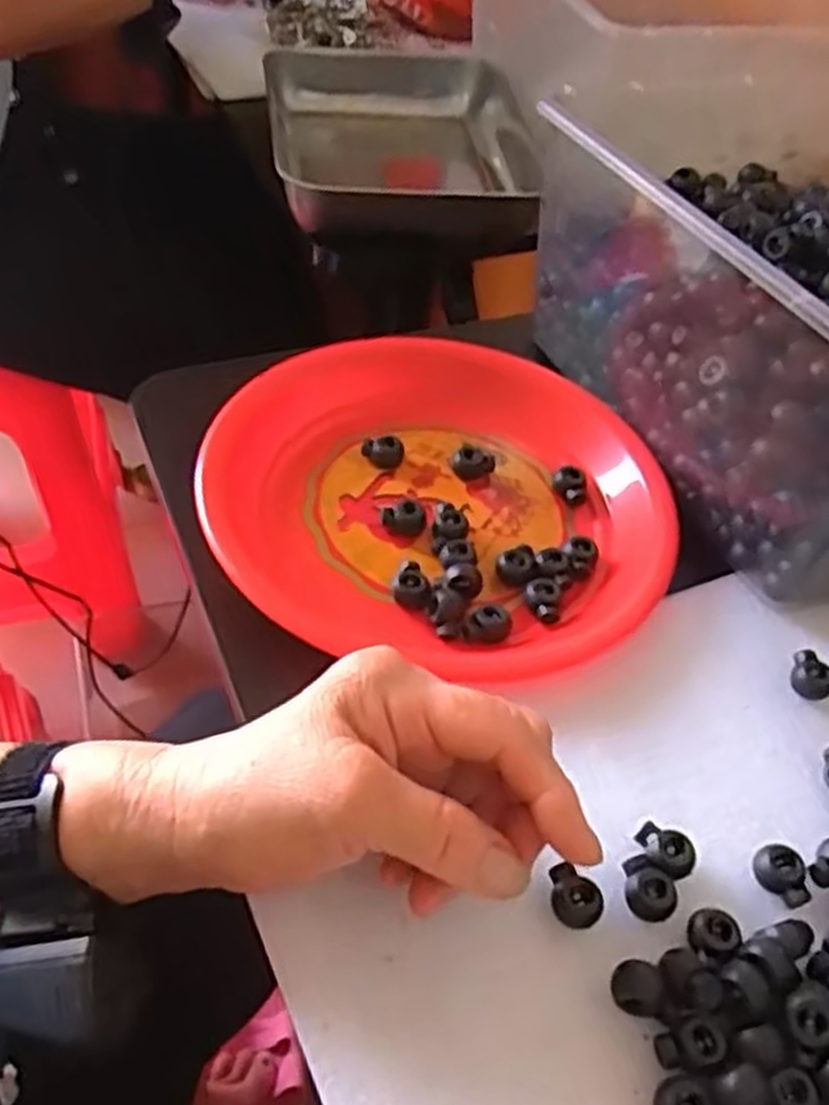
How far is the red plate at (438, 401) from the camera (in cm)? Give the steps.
Edge pixels: (198, 511), (677, 511)
True size ≈ 24.7 cm
Size in the image = 677 - 198 = 479 px
Focal length ≈ 910 px
Distance from the camera = focal length * true size / size in the image = 910 * 24.7 / 479 = 46.9 cm
